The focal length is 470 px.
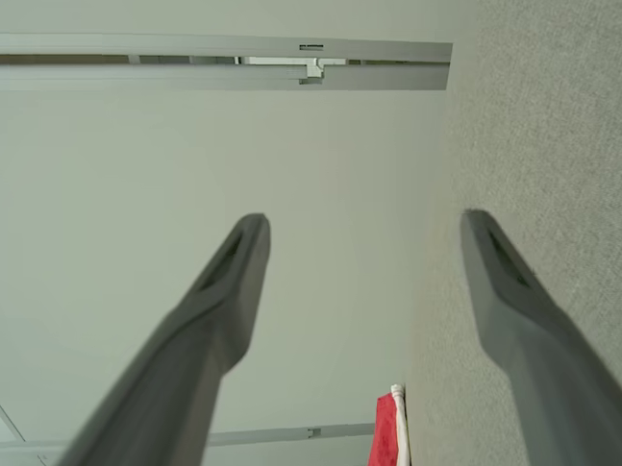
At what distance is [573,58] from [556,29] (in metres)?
0.022

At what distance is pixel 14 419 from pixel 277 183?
0.956 m

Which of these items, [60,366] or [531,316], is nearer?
[531,316]

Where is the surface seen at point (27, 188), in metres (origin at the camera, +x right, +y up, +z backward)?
(-0.478, 0.077, -0.835)

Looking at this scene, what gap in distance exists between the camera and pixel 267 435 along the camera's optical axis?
1.324 metres

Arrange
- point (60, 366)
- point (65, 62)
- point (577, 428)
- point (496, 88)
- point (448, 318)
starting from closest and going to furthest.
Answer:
point (577, 428)
point (496, 88)
point (448, 318)
point (65, 62)
point (60, 366)

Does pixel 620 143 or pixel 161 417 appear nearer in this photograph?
pixel 161 417

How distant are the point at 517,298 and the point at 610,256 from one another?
13.1 centimetres

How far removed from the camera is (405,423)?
63.2cm

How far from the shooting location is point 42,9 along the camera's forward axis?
0.651 metres

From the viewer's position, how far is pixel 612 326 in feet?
0.612

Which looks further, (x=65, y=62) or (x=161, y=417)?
(x=65, y=62)

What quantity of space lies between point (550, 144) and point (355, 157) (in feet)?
1.922

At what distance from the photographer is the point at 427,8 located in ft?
2.111

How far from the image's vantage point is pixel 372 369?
3.825 feet

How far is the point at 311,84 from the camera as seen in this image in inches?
28.34

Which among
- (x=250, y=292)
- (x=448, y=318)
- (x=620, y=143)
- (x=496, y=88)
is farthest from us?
(x=448, y=318)

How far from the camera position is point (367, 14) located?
0.651m

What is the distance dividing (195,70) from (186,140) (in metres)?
0.121

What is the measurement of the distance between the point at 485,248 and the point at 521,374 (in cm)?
2.7

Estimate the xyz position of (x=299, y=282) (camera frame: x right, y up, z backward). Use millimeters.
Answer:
(-19, -98, -982)

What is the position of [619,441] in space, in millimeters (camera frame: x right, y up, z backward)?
(40, -27, -60)

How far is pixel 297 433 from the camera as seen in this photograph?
132.5cm
